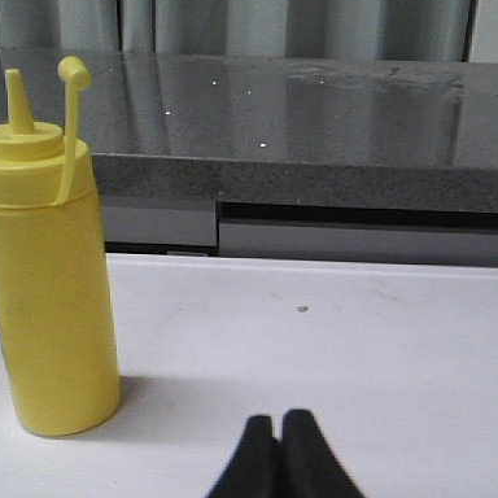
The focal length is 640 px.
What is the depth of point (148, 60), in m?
1.02
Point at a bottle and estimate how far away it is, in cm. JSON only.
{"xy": [30, 179], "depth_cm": 30.2}
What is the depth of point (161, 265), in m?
0.58
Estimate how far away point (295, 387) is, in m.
0.42
